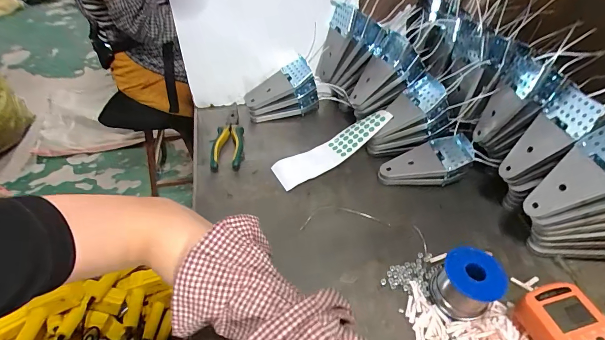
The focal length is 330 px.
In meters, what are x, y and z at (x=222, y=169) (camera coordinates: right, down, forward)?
(-0.135, 0.000, 0.551)

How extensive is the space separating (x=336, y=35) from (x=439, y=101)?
0.214 metres

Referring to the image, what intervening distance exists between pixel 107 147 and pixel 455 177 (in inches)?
69.08

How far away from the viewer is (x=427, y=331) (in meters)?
0.374

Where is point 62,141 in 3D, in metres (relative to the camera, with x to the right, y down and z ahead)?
(-1.235, -0.145, 1.691)

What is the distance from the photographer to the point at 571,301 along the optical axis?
1.129ft

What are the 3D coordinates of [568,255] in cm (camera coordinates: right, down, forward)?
(36.6, 11.7, 45.2)

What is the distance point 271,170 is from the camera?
0.557 meters

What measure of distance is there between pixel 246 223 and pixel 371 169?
1.063 feet

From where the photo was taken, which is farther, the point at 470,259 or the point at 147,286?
the point at 147,286

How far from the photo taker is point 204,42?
583mm

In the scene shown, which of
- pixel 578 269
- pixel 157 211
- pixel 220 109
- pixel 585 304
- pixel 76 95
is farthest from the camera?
pixel 76 95

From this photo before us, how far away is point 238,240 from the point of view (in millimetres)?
282

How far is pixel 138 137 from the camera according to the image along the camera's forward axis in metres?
1.786

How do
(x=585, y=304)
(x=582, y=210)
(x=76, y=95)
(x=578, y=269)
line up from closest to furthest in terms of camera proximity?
(x=585, y=304)
(x=582, y=210)
(x=578, y=269)
(x=76, y=95)

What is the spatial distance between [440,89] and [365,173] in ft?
0.593

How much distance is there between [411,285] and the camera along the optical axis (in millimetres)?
415

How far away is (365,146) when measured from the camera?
22.93 inches

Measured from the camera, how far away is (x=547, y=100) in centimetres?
44.4

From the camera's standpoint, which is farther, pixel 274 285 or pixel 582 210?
pixel 582 210

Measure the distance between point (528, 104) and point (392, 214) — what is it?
0.241 metres

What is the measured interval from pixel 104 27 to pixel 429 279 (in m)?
1.080

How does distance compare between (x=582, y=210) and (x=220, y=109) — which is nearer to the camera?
(x=582, y=210)
